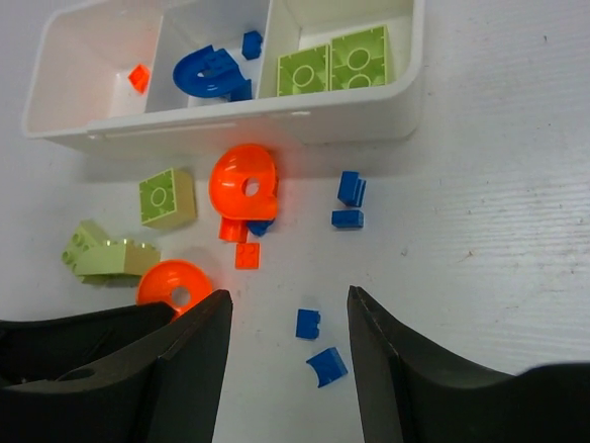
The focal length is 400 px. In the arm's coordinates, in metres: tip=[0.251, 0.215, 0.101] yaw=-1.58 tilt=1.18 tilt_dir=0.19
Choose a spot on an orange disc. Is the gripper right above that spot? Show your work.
Orange disc: at (170, 275)
Spot straight below the gripper: (358, 313)
Gap right in the picture ≈ -0.124 m
Gap up in the picture ≈ 0.030 m
Picture right, in the arm's axes = (cos(yaw), sin(yaw)) = (cos(-1.58), sin(-1.58)) = (-0.009, -1.000)
Picture up, in the arm's axes = (-sin(yaw), cos(yaw)) = (1.000, -0.009)
Move = gap right × picture right + gap up × picture up = -0.124 × (-0.009, -1.000) + 0.030 × (1.000, -0.009) = (0.031, 0.124) m
New position = tip + move = (0.251, 0.215) + (0.031, 0.124) = (0.282, 0.339) m
Length of the move = √(0.031² + 0.124²) = 0.128 m
Lined up (within 0.02 m)? 0.128 ≥ 0.02, so no
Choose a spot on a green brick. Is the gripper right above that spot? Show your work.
Green brick: at (167, 201)
Spot straight below the gripper: (358, 313)
Gap right in the picture ≈ -0.120 m
Gap up in the picture ≈ 0.077 m
Picture right, in the arm's axes = (cos(yaw), sin(yaw)) = (cos(-1.58), sin(-1.58)) = (-0.009, -1.000)
Picture up, in the arm's axes = (-sin(yaw), cos(yaw)) = (1.000, -0.009)
Move = gap right × picture right + gap up × picture up = -0.120 × (-0.009, -1.000) + 0.077 × (1.000, -0.009) = (0.078, 0.119) m
New position = tip + move = (0.251, 0.215) + (0.078, 0.119) = (0.329, 0.334) m
Length of the move = √(0.078² + 0.119²) = 0.142 m
Lined up (within 0.02 m)? 0.142 ≥ 0.02, so no
